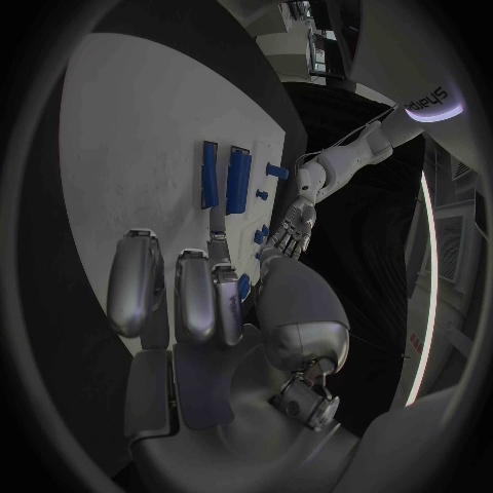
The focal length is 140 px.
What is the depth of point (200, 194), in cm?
14.6
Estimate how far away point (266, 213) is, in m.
0.332
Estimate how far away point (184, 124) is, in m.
0.101
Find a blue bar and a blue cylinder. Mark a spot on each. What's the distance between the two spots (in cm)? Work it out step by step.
Blue bar: at (210, 182), depth ≈ 13.2 cm
Blue cylinder: at (238, 175), depth ≈ 15.5 cm
Difference in the image plane ≈ 3.2 cm
Depth difference = 15.5 - 13.2 = 2.3 cm
Straight-line distance = √(difference in the image plane² + depth difference²) = √(3.2² + 2.3²) = 3.9 cm
